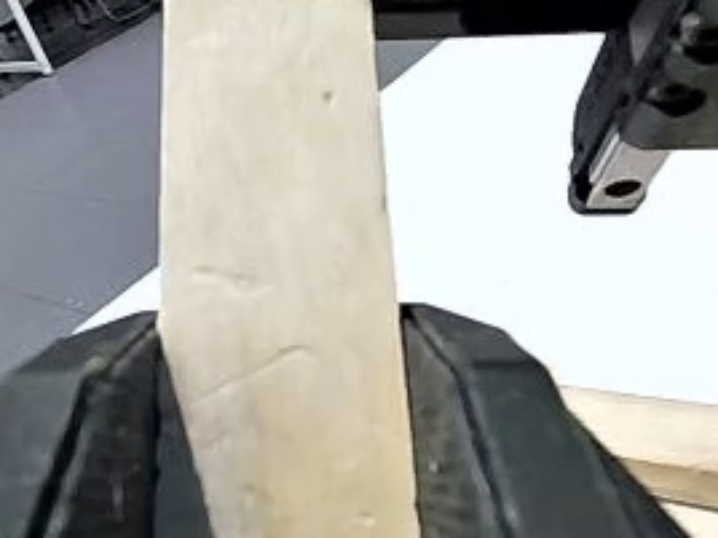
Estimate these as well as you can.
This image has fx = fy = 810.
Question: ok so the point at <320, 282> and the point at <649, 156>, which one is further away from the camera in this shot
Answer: the point at <649, 156>

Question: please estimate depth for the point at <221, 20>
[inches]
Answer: around 4.2 inches

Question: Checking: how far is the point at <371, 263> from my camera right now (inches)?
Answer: around 3.8 inches

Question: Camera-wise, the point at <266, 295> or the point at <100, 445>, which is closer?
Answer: the point at <100, 445>

